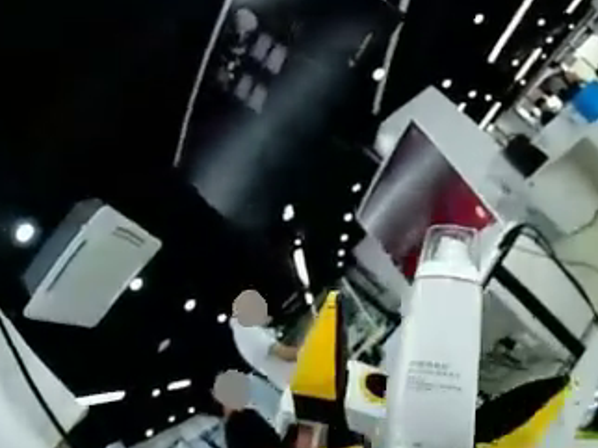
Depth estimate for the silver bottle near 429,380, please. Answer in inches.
~3.7 in
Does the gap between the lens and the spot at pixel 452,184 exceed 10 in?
Yep
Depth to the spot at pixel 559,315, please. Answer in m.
~1.696 m
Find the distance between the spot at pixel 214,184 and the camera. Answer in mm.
~928 mm
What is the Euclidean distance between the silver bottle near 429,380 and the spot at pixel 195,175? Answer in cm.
~93.4 cm
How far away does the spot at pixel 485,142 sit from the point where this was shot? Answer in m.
~4.309 m
